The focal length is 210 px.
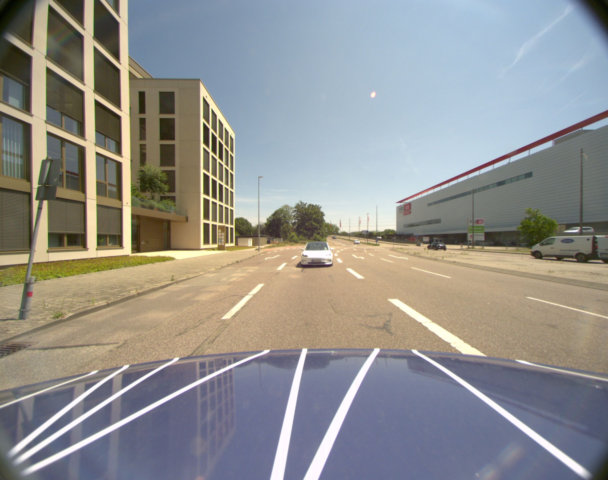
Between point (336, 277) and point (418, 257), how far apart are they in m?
12.2

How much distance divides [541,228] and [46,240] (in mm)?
53986

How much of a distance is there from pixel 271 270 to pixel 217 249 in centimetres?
2153

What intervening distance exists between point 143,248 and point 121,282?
1841cm

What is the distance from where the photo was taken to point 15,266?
33.8ft

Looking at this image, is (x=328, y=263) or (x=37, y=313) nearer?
(x=37, y=313)

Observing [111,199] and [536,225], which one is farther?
[536,225]

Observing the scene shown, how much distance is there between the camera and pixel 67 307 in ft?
18.6

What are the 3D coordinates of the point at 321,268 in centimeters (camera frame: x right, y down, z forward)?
(94, 149, 1243)

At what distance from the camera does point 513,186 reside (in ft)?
227

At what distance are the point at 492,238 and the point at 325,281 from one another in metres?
97.3

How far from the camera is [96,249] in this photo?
46.9 feet

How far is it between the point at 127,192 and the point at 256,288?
16.3 metres

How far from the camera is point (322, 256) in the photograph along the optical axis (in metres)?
12.3

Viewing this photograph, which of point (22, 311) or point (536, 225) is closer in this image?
point (22, 311)

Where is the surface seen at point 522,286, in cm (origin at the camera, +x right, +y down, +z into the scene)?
(728, 148, 713)

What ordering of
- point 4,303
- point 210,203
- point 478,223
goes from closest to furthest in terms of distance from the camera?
point 4,303 → point 210,203 → point 478,223

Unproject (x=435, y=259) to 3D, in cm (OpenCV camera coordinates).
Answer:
(944, 122, 1543)

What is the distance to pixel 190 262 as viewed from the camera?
16.1 m

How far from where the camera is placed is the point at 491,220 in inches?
3054

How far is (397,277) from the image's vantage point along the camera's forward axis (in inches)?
353

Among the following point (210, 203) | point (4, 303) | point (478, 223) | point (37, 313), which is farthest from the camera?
point (478, 223)

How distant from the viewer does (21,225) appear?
34.9 ft
